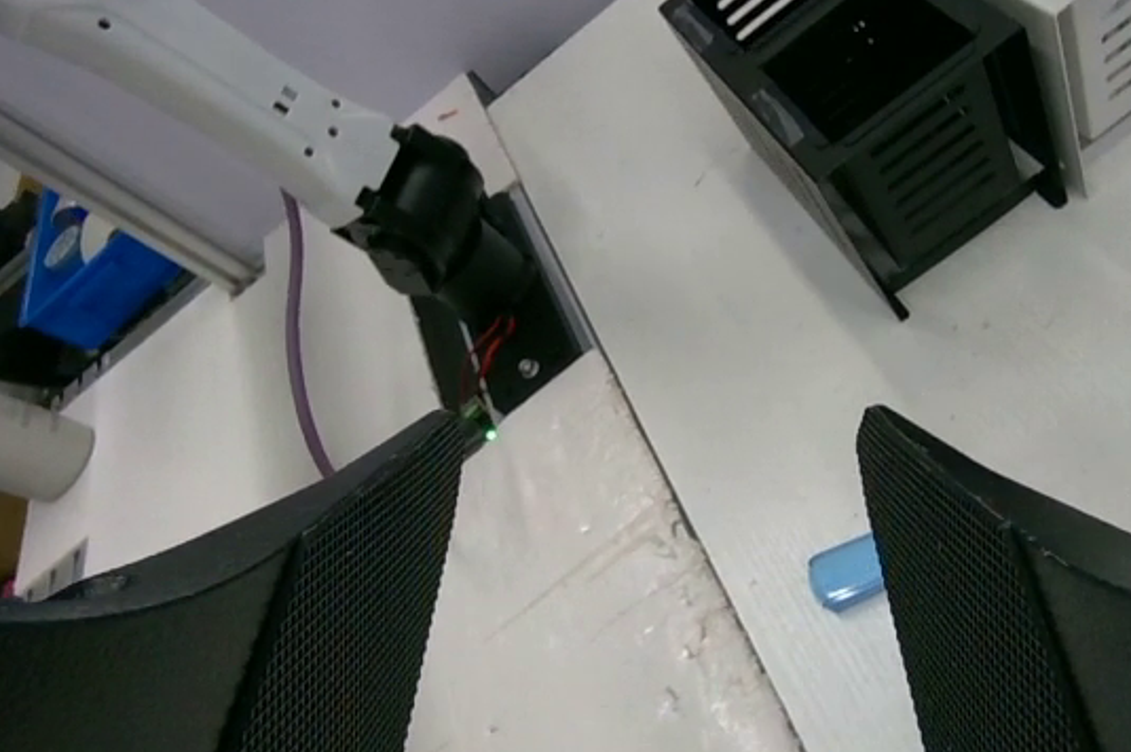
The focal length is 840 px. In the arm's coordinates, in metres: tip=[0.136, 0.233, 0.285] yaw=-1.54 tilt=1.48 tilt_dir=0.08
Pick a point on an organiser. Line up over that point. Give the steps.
Organiser: at (1123, 30)
Going straight down, the gripper lands at: (989, 663)
Error right in the picture ≈ 0.125 m
Error up in the picture ≈ 0.239 m
Picture right, in the arm's axes = (cos(yaw), sin(yaw)) = (cos(-1.54), sin(-1.54)) = (0.031, -1.000)
Picture up, in the arm's axes = (-sin(yaw), cos(yaw)) = (1.000, 0.031)
Move = error right × picture right + error up × picture up = 0.125 × (0.031, -1.000) + 0.239 × (1.000, 0.031) = (0.243, -0.118) m
Goal = tip + move = (0.136, 0.233) + (0.243, -0.118) = (0.379, 0.115) m
Distance to move = √(0.243² + (-0.118)²) = 0.270 m
Lined up before moving (within 0.02 m)? 0.270 ≥ 0.02, so no
